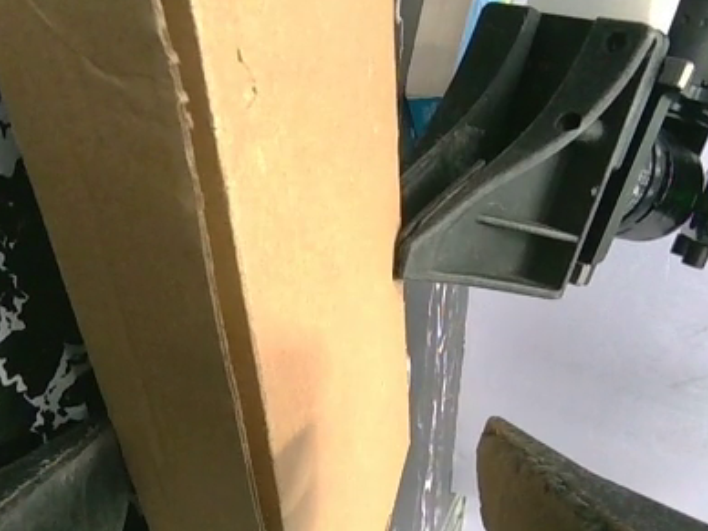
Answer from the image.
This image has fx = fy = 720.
How far are you from the box located at (192, 46)? Measure from the fingertips. Answer: about 0.084 m
